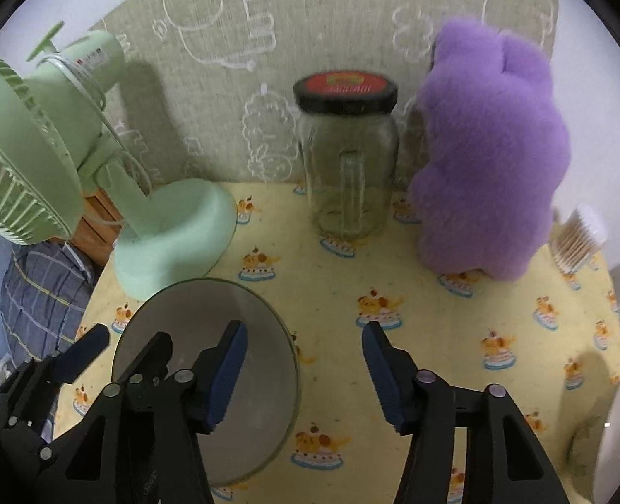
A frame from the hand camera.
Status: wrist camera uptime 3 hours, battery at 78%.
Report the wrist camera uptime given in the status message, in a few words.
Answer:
3 hours
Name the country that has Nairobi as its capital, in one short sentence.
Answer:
Nairobi is the capital of Kenya.
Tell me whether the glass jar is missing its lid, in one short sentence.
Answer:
No, the glass jar has a lid on it.
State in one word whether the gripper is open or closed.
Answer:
Open
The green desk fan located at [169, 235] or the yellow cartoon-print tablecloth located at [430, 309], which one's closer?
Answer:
yellow cartoon-print tablecloth
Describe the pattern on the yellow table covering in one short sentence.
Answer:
It has a repeated print of small orange cartoon figures with blue and white details.
